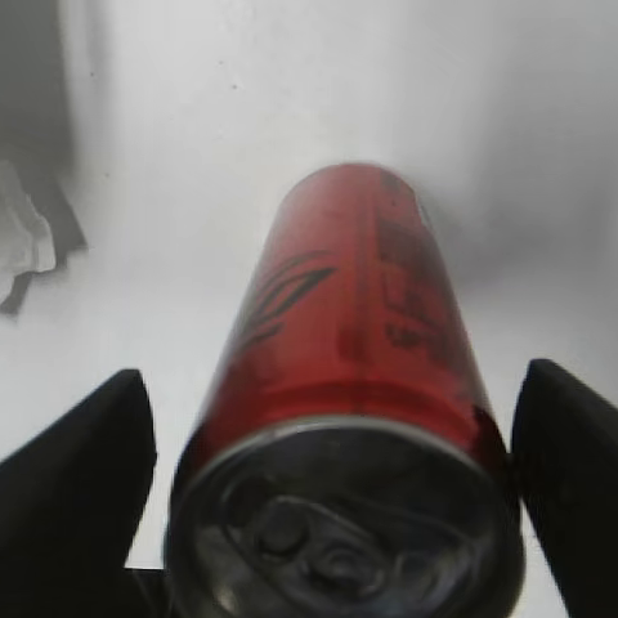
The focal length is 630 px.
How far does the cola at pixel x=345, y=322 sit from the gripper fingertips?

24 mm

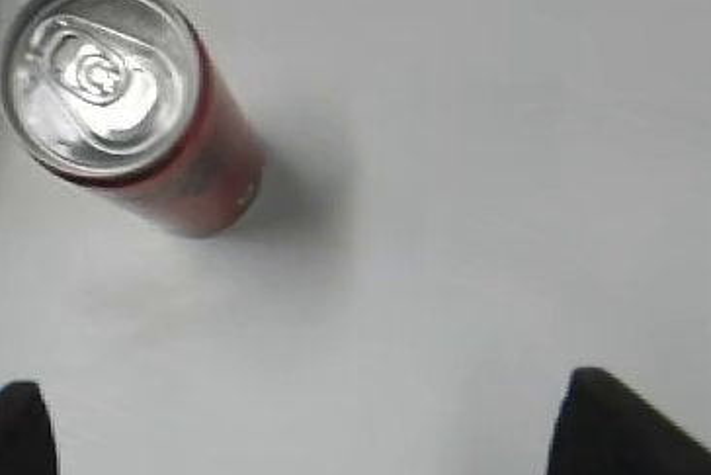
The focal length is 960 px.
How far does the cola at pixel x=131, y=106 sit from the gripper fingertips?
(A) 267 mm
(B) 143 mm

(B)

